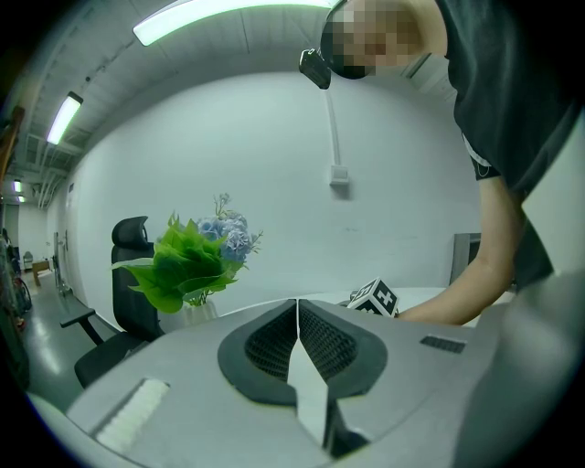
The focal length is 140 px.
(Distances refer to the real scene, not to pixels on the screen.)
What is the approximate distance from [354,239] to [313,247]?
0.692 feet

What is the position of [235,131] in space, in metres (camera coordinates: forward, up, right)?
(0.636, 0.574, -0.321)

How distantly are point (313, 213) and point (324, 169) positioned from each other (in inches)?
9.19

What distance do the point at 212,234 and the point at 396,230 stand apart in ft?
2.764

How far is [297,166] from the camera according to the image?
64.6 centimetres

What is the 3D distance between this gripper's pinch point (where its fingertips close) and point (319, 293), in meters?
0.623

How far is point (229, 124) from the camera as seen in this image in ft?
2.083

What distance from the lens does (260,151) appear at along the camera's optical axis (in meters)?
0.642

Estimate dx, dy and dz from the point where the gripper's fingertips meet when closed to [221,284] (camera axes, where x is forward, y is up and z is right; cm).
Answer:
(5.9, -1.7, -10.4)

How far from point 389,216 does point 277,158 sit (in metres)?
0.671

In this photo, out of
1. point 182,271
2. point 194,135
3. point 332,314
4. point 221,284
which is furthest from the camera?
point 194,135

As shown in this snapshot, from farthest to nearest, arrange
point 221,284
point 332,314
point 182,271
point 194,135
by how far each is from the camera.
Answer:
point 194,135 → point 221,284 → point 182,271 → point 332,314

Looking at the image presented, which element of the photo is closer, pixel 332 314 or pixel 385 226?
pixel 332 314

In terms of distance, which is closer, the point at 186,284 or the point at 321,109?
the point at 186,284

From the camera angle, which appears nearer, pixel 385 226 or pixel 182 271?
pixel 182 271

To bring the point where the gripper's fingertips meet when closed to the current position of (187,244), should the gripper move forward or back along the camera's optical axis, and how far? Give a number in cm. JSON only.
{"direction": "forward", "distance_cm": 2.4}

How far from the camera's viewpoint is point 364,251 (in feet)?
2.177

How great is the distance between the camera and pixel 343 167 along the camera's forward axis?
1.985 ft

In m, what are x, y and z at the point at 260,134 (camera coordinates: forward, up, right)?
(0.639, 0.530, -0.170)

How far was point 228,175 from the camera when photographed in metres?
0.645

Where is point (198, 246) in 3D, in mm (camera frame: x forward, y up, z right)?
(135, -14, -104)

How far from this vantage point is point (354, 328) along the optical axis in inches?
2.40

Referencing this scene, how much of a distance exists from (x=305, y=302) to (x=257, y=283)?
2.063 ft

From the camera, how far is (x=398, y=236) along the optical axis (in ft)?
2.179

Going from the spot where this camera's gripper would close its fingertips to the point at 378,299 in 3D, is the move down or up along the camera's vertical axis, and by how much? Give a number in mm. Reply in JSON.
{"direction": "down", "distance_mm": 61}

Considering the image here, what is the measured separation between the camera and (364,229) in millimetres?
661

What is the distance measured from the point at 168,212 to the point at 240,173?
1.648ft
